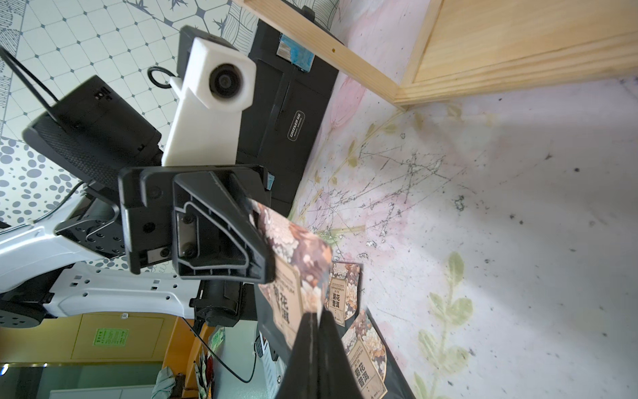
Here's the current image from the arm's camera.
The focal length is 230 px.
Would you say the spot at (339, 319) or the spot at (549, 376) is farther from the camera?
The spot at (339, 319)
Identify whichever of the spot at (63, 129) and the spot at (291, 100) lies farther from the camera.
The spot at (291, 100)
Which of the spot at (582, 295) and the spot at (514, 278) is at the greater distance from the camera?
The spot at (514, 278)
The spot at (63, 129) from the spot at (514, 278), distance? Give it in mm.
329 millimetres
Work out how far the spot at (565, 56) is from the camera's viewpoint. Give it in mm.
141 millimetres
